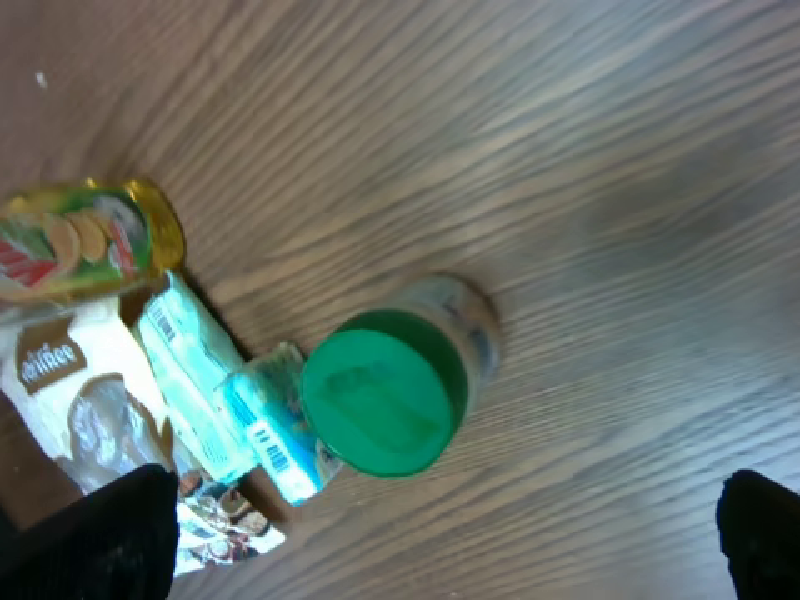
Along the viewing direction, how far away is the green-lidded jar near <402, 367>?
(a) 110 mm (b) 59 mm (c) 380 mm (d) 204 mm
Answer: (d)
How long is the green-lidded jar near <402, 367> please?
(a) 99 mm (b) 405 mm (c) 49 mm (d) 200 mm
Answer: (a)
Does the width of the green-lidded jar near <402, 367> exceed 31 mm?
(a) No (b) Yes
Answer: (b)
